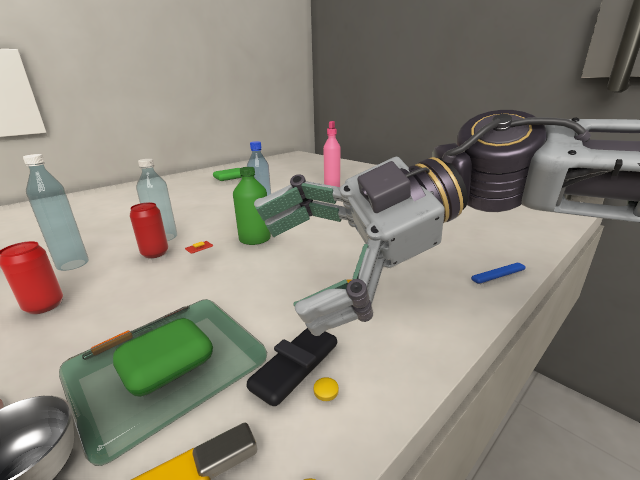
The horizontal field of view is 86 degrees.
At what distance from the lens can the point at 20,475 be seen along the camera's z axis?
0.960 ft

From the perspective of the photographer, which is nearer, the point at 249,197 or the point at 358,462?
the point at 358,462

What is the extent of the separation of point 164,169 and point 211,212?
60.2cm

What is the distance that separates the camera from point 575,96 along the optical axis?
1.09 metres

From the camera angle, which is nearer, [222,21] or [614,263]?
[614,263]

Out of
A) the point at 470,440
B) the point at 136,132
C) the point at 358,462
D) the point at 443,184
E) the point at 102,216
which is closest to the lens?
the point at 443,184

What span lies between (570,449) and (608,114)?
3.638 feet

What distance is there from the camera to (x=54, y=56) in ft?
3.73

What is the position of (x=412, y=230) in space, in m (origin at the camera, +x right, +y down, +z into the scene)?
(0.078, -0.008, 0.287)

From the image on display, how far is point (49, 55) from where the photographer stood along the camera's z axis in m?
1.13

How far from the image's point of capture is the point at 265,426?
389 millimetres

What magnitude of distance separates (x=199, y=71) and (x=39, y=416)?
4.751 feet

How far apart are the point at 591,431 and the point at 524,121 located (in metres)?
1.45

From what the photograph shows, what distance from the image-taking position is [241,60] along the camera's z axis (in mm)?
1582

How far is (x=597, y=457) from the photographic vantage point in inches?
44.69

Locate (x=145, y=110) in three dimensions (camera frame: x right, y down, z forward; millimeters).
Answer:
(-702, -521, 1369)

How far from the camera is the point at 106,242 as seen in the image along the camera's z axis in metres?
0.86

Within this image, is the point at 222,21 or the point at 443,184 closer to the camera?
the point at 443,184

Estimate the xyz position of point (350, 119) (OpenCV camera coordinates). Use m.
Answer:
(0.160, -0.633, 1.787)

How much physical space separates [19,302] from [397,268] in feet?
2.25

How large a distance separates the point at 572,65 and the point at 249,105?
51.09 inches

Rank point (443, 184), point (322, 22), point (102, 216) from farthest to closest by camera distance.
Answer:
point (322, 22)
point (102, 216)
point (443, 184)

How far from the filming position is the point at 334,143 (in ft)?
3.86
